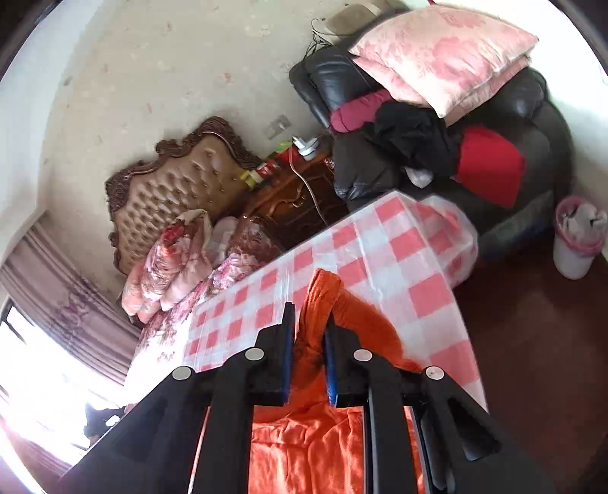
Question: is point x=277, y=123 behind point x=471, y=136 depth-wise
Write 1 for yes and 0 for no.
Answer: 1

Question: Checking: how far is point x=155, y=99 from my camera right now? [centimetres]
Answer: ~115.5 cm

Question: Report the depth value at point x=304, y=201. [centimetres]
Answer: ~119.6 cm

